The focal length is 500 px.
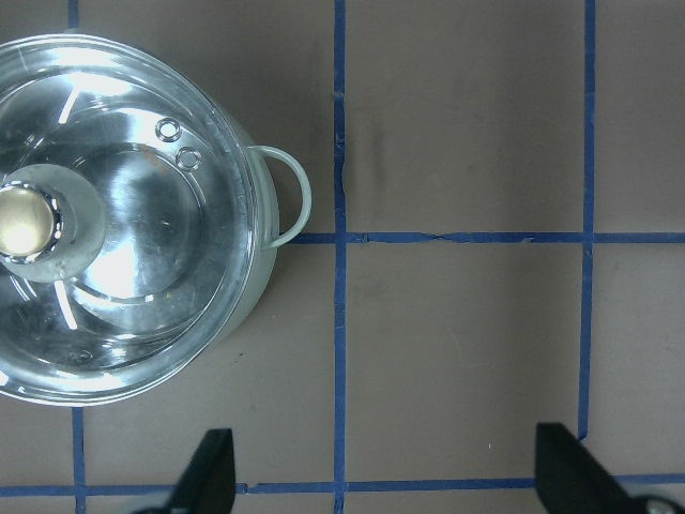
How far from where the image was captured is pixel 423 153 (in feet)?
1.52

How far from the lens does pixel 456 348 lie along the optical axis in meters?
0.47

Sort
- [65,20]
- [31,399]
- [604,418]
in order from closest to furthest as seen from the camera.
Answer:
[31,399] < [65,20] < [604,418]

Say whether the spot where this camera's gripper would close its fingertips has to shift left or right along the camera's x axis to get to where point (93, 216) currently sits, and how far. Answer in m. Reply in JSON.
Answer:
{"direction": "left", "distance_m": 0.159}

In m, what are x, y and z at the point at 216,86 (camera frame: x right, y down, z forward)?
(-0.117, -0.156, 0.453)

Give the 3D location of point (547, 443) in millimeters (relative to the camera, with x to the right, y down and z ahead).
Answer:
(55, 51, 136)

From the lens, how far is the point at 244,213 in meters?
0.34

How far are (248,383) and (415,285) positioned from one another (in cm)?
18.2

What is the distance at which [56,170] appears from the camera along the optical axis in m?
0.29

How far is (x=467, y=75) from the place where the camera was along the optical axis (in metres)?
0.46

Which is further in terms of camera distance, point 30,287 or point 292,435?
point 292,435

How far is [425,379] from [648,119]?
0.32 metres

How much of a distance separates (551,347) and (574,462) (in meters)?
0.38

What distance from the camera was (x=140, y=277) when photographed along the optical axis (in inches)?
15.97

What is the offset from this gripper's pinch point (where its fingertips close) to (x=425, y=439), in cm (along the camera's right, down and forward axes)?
(6.5, 11.6, 31.4)

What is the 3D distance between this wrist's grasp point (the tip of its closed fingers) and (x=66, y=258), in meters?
0.22

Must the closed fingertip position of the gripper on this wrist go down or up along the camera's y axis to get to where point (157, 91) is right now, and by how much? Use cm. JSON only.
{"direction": "up", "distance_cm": 16.9}

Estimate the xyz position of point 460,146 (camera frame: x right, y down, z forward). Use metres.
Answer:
(0.108, -0.103, 0.463)

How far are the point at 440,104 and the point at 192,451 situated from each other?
398 millimetres

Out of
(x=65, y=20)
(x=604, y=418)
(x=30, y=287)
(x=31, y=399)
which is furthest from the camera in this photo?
(x=604, y=418)

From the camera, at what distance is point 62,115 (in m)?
0.38

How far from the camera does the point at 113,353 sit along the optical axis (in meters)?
0.36

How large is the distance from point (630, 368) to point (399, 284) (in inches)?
9.39

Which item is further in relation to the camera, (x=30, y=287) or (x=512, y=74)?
(x=512, y=74)

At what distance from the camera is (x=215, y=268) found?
1.355 feet

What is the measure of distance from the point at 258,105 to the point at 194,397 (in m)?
0.28

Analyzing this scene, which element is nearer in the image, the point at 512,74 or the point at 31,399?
the point at 31,399
